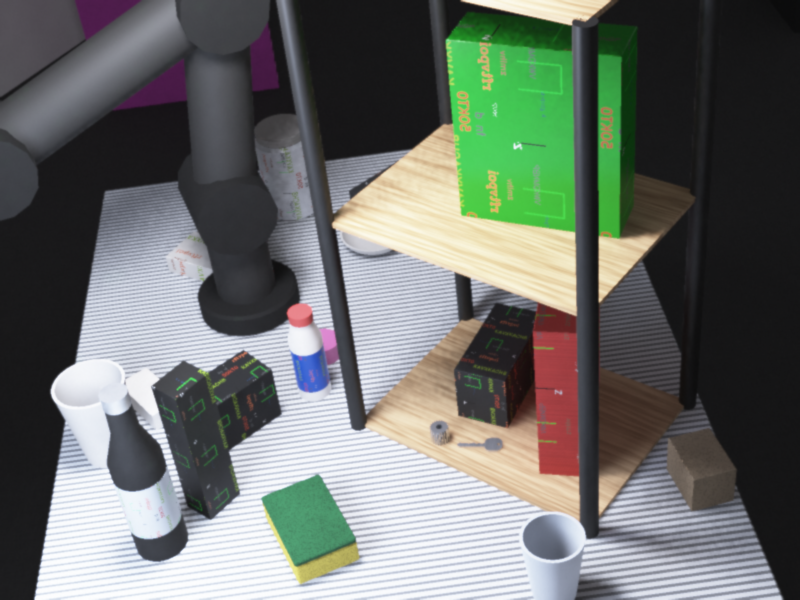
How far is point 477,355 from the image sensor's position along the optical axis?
1482mm

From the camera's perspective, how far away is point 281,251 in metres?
1.832

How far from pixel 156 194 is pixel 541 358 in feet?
2.932

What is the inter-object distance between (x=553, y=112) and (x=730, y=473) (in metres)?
0.450

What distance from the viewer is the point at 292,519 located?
1.371m

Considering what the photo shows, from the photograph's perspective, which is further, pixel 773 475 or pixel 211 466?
pixel 773 475

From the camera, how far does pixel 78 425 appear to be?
4.788ft

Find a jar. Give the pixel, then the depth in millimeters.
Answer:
[283, 166], 1823 millimeters

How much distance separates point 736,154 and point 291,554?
8.118 feet

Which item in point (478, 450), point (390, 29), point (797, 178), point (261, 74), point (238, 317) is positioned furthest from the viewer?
point (390, 29)

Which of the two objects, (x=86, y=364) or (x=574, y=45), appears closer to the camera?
(x=574, y=45)

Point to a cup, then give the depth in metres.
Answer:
[553,545], 1.297 metres

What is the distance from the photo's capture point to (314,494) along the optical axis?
1397 mm

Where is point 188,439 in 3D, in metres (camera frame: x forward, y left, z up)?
(1.349, 0.230, -0.152)

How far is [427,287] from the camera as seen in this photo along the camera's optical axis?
5.673ft

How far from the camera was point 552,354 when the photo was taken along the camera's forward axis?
130.8 cm

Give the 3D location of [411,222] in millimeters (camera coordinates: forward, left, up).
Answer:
(1319, -12, 82)

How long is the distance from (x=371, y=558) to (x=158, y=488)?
0.800 ft

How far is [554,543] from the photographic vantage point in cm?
129.5
